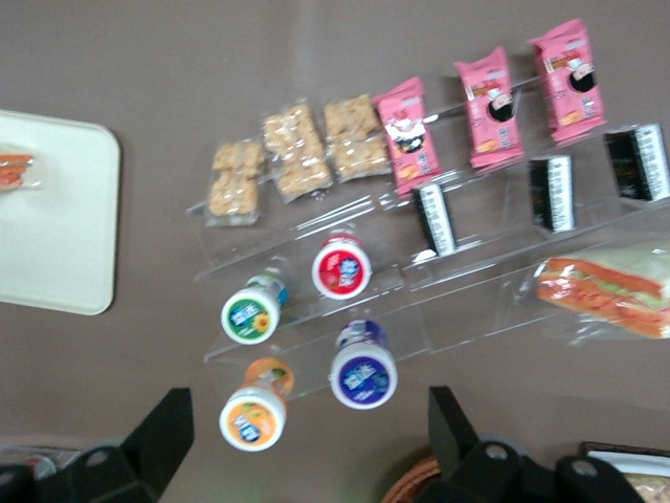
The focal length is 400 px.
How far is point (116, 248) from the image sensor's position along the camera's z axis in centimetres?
57.1

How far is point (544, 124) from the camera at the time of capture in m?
0.513

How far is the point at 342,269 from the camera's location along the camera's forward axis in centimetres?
39.0

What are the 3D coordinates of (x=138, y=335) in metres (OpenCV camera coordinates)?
(-0.297, 0.124, 0.592)

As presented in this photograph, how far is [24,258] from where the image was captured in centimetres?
57.5

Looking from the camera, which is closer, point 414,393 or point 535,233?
point 535,233

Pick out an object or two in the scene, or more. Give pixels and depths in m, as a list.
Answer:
- green gum (252, 312): 0.403 m

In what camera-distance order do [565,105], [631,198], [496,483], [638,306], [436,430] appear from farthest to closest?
1. [565,105]
2. [631,198]
3. [638,306]
4. [436,430]
5. [496,483]

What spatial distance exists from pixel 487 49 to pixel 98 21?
50.1 cm

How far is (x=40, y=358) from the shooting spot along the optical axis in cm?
60.4

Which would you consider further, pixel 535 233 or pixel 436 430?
pixel 535 233

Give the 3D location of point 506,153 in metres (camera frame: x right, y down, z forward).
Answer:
(0.197, -0.117, 0.475)

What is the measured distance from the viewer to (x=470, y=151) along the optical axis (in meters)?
0.526

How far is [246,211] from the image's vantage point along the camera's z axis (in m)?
0.496

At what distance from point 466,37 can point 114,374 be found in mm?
683

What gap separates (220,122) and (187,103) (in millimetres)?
49

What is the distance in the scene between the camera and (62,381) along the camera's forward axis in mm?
609

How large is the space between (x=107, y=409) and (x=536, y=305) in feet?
2.152
